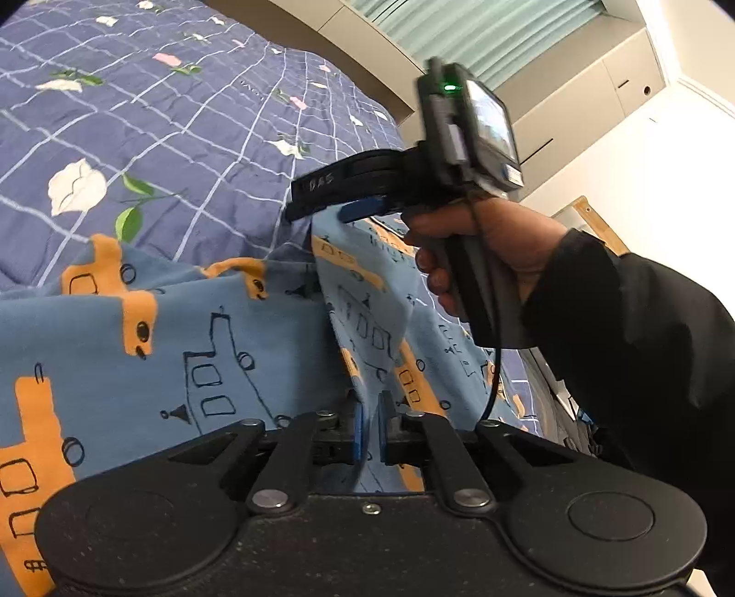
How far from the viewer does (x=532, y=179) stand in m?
2.008

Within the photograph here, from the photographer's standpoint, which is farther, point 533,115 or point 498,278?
point 533,115

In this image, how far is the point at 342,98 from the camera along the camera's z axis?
770 mm

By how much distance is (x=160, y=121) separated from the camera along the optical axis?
22.1 cm

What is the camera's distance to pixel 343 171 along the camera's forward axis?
20.9 centimetres

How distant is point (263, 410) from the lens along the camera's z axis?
15.3cm

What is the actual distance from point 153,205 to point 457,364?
0.871 ft

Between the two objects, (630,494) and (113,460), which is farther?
(113,460)

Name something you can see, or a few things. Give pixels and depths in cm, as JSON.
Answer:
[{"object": "beige wardrobe", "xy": [597, 105], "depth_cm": 154.7}]

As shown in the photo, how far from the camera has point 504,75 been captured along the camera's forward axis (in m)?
1.805

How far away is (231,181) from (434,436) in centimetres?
25.8

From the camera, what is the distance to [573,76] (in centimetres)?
141.6

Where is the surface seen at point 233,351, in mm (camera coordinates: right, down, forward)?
(-68, 17, 159)

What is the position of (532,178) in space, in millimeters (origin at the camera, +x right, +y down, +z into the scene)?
(1074, -926, 2000)

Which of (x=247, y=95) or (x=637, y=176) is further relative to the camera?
(x=637, y=176)

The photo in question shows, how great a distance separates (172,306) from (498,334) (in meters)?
0.178

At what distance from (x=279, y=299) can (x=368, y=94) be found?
178.7cm

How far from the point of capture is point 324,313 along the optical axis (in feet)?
0.724
